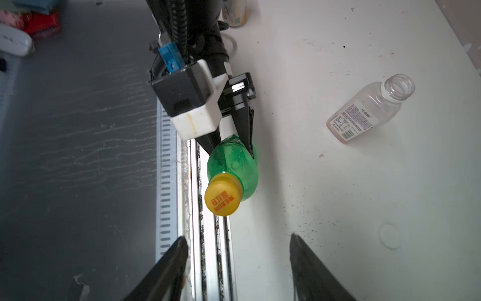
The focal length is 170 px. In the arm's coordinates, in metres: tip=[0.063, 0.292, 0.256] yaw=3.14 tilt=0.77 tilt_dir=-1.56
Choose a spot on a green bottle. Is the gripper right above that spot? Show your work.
Green bottle: pixel (233, 174)
Spot straight below the gripper: (241, 217)
Gap right in the picture: about -0.006 m
Gap up in the picture: about 0.043 m
Picture right, in the arm's axes = (cos(yaw), sin(yaw)) = (cos(3.14), sin(3.14)) = (-1.000, 0.002)
Picture up, in the arm's axes = (-sin(yaw), cos(yaw)) = (-0.002, -1.000)
Move = gap right * picture right + gap up * picture up = -0.006 * (-1.000, 0.002) + 0.043 * (-0.002, -1.000) = (0.006, -0.043) m
Goal = tip + move = (0.063, 0.292) + (0.006, -0.043) = (0.069, 0.249) m
Distance to move = sqrt(0.006^2 + (-0.043)^2) = 0.043 m
Lined up (within 0.02 m)? 0.043 >= 0.02, so no
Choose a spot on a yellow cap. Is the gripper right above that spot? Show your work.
Yellow cap: pixel (223, 197)
Spot straight below the gripper: (241, 217)
Gap right in the picture: about -0.013 m
Gap up in the picture: about 0.026 m
Picture right, in the arm's axes = (cos(yaw), sin(yaw)) = (cos(3.14), sin(3.14)) = (-1.000, 0.002)
Picture up, in the arm's axes = (-sin(yaw), cos(yaw)) = (-0.002, -1.000)
Move = gap right * picture right + gap up * picture up = -0.013 * (-1.000, 0.002) + 0.026 * (-0.002, -1.000) = (0.013, -0.026) m
Goal = tip + move = (0.063, 0.292) + (0.013, -0.026) = (0.076, 0.266) m
Distance to move = sqrt(0.013^2 + (-0.026)^2) = 0.029 m
Lined up (within 0.02 m)? 0.029 >= 0.02, so no
